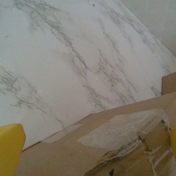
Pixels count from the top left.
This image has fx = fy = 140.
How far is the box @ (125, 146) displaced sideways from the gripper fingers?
right by 1.5 centimetres

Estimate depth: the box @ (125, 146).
7.6 centimetres

